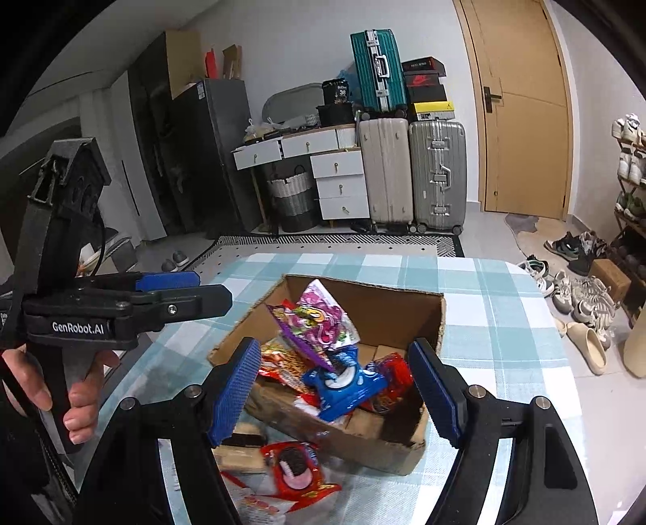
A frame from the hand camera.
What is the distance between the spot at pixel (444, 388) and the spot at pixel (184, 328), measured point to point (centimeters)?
46.8
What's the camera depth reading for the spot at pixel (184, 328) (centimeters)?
40.7
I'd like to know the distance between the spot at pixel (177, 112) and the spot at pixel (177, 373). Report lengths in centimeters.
226.3
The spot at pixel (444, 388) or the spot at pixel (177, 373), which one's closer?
spot at pixel (444, 388)
